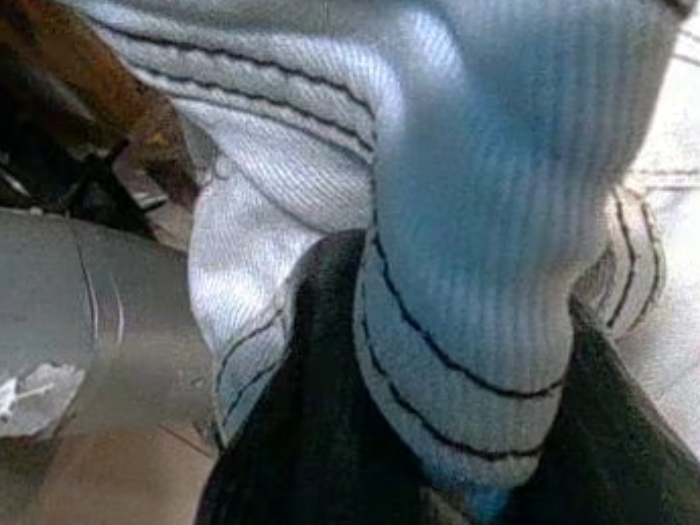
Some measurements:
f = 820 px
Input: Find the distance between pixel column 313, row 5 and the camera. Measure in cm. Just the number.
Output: 6.4
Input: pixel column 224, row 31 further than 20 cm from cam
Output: No
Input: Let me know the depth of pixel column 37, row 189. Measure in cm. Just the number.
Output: 89.2
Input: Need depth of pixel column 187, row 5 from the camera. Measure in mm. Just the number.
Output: 71
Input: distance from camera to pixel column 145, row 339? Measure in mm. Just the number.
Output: 364
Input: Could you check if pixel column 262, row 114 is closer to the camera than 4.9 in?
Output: Yes
